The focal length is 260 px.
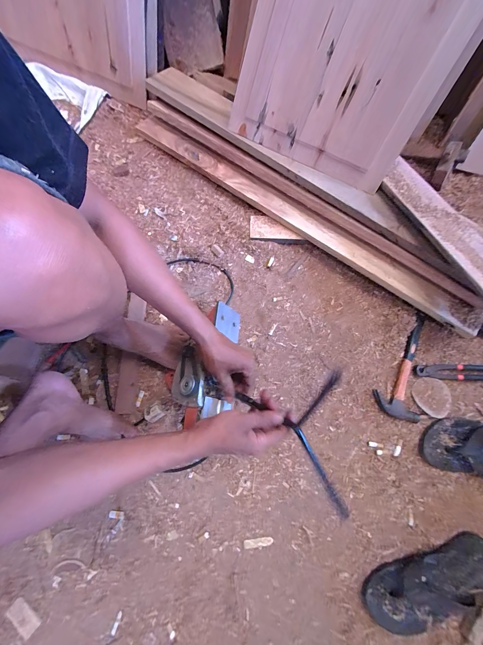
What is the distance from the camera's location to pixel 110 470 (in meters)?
0.29

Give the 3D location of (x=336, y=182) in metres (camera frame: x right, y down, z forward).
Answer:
(0.233, -0.343, 0.633)

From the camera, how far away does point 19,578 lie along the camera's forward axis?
1.715 feet

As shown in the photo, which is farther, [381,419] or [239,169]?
[239,169]

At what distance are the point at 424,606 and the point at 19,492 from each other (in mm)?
745

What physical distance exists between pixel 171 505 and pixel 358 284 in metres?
0.69

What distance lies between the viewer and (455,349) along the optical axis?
653 millimetres

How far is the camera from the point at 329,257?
27.39 inches

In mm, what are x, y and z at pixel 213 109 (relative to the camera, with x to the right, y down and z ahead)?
(-77, -582, 707)

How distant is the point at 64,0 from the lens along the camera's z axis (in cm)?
69.2

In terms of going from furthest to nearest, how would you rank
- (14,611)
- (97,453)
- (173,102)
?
(173,102) → (14,611) → (97,453)

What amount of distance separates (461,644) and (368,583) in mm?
197

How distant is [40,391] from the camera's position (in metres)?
0.48

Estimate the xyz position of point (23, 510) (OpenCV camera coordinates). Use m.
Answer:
(-0.206, 0.177, 0.244)

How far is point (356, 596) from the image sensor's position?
52.4 cm

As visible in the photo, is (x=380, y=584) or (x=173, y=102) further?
(x=173, y=102)

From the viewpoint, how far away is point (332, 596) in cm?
52.5

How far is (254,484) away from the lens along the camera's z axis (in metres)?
0.57

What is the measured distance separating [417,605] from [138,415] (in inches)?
26.86

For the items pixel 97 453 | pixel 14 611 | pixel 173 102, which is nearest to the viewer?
pixel 97 453

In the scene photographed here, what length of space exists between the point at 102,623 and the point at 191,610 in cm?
17.5

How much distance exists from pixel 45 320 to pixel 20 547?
2.217 feet

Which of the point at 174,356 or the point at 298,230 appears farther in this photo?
the point at 298,230
